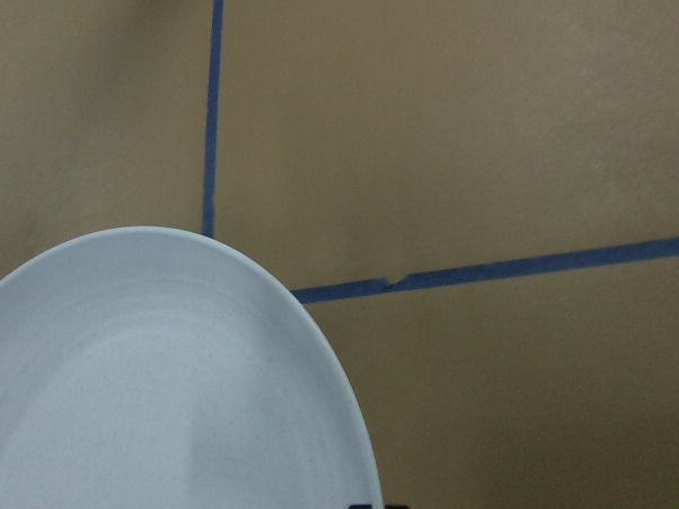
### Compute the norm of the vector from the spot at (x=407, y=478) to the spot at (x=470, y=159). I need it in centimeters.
18.7

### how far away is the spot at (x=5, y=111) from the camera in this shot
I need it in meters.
0.510

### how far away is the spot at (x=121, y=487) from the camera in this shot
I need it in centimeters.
19.2

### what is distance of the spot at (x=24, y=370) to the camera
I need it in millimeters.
212

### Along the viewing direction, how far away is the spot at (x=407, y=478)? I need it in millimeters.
270

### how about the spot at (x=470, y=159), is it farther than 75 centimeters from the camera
No.

